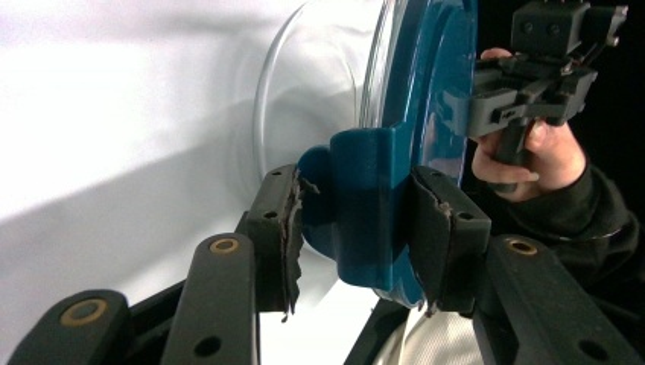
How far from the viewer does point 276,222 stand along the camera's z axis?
0.075 m

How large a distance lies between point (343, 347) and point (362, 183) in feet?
0.425

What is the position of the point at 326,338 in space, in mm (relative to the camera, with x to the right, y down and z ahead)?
(2, 84, 178)

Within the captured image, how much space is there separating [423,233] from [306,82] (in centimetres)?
15.7

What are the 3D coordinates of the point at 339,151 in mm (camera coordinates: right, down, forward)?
(5, -9, 95)

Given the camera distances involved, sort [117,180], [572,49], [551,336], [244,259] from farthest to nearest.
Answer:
[572,49]
[117,180]
[244,259]
[551,336]

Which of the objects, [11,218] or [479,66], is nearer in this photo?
[11,218]

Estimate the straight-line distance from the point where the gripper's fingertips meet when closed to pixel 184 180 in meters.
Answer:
0.072

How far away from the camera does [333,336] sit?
0.182m

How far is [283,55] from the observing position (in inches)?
8.13

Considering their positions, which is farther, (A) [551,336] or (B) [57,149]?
(B) [57,149]

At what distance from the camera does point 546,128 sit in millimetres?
229

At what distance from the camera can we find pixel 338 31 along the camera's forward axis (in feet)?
0.831

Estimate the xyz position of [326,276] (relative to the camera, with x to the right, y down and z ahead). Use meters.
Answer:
(0.002, 0.053, 0.189)

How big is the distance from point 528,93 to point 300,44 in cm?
14.6

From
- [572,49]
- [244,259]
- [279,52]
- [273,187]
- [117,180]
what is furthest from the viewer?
[572,49]

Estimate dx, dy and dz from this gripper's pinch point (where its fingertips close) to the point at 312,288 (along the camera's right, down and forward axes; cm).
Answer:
(-1.5, 5.0, 6.5)

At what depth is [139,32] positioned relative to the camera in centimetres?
13.8

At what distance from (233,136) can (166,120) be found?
3.3 cm

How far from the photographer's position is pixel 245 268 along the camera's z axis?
6.3 centimetres

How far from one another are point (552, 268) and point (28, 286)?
0.133m

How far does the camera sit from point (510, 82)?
0.793ft

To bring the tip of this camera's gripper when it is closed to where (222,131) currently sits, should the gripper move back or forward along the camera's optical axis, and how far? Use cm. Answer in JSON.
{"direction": "forward", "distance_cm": 4.5}

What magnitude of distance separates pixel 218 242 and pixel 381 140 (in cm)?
4.9

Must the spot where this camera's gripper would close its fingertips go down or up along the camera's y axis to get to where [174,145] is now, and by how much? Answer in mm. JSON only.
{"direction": "up", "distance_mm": 23}

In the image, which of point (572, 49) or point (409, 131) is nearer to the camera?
point (409, 131)

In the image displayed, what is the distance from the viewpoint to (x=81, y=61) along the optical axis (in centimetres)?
11.9
